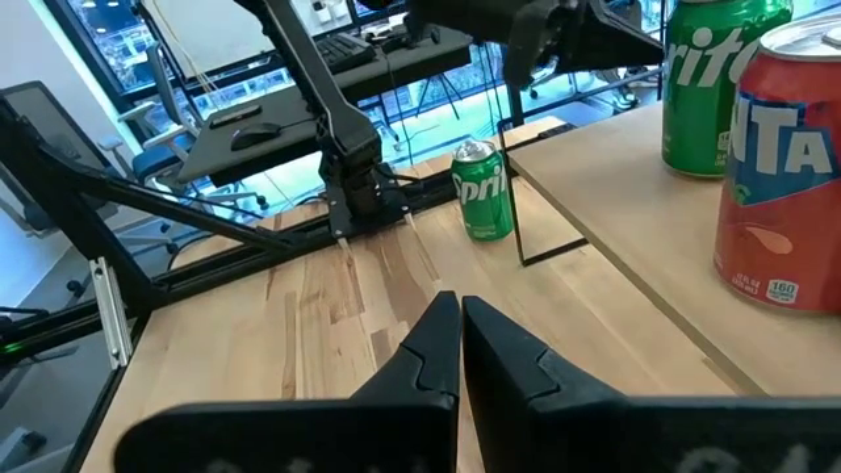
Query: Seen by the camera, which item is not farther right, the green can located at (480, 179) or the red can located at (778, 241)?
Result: the green can
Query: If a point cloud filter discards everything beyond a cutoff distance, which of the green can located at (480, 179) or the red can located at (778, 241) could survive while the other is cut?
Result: the red can
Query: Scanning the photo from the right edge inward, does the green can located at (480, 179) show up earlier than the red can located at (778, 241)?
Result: no
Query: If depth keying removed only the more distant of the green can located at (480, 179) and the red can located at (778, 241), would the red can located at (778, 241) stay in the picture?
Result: yes
